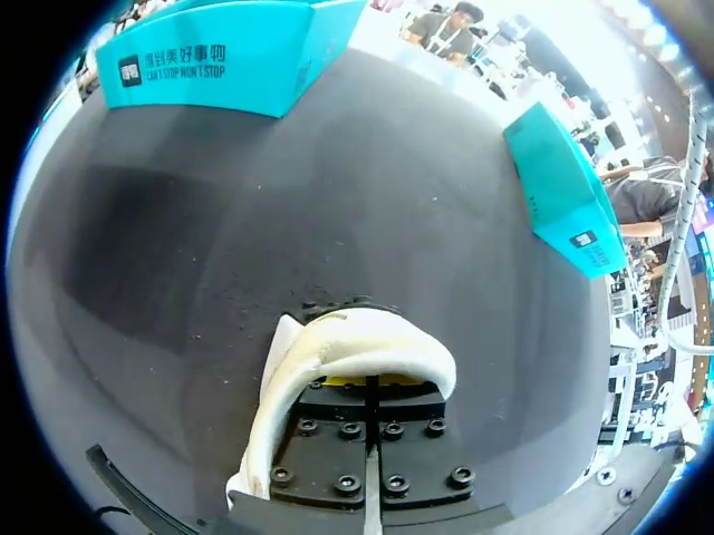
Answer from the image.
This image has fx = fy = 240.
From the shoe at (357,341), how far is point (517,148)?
Around 20.6 inches.

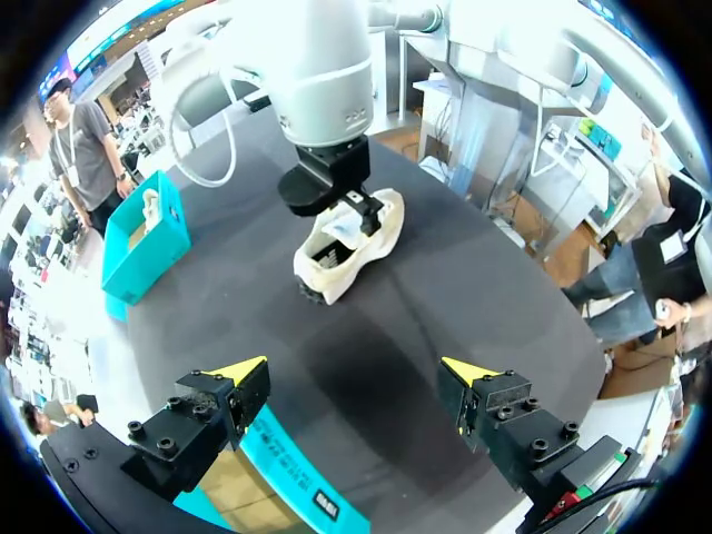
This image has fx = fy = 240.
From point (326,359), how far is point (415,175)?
Around 20.0 inches.

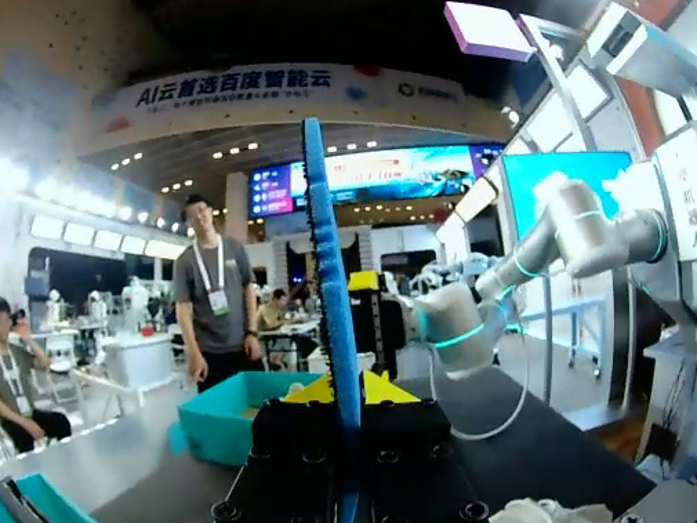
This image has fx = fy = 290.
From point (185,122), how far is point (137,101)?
Around 59.0 inches.

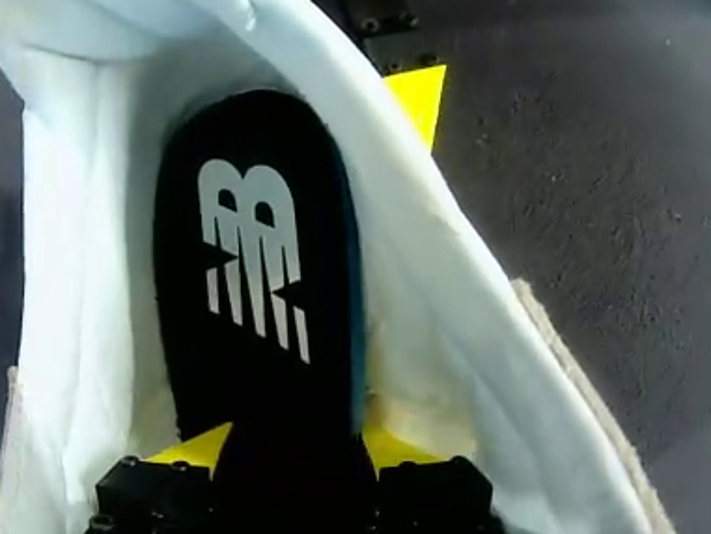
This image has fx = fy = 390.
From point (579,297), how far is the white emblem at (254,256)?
Around 4.3 inches.

